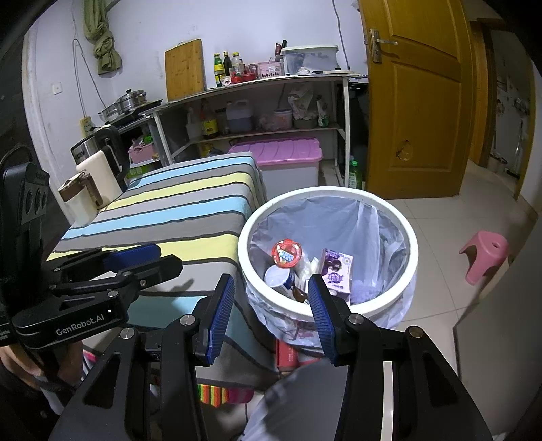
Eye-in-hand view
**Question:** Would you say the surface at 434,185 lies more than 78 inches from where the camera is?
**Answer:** No.

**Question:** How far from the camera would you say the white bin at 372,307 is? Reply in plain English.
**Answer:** The z-distance from the camera to the white bin at 372,307 is 6.9 inches.

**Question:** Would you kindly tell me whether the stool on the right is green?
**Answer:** No, the stool on the right is pink.

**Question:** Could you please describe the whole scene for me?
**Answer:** A black gripper is in a kitchen-like room, beside a table with a striped cloth and above a round white bin lined with a plastic bag. A shelf holding bottles and containers stands at the back, near a brown wooden door. A small pink stool sits on the tiled floor to the right.

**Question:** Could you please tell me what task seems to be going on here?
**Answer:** The gripper seems to be putting items into a lined bin or taking them out of it.

